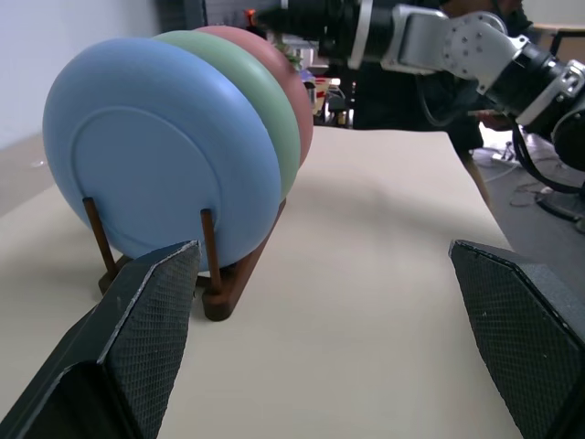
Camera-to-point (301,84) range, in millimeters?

367 mm

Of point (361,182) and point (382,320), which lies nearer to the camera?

point (382,320)

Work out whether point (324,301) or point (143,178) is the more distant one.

point (324,301)

